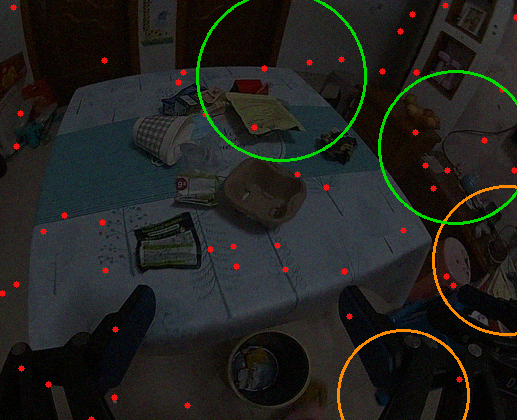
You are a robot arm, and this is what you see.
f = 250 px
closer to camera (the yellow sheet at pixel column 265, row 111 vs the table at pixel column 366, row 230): the table
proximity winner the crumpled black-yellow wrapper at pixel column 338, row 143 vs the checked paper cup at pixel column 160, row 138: the checked paper cup
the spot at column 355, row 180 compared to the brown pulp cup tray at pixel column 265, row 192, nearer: the brown pulp cup tray at pixel column 265, row 192
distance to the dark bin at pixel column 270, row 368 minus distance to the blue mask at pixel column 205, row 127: 34 cm
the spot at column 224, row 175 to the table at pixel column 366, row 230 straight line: 24 cm
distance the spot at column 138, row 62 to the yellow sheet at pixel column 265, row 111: 179 cm
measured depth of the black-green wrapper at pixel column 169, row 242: 29 cm
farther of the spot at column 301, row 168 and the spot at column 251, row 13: the spot at column 251, row 13
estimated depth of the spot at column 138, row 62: 158 cm
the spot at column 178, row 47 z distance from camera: 162 cm
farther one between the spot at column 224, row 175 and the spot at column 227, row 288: the spot at column 224, row 175
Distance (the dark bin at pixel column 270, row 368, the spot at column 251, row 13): 252 cm
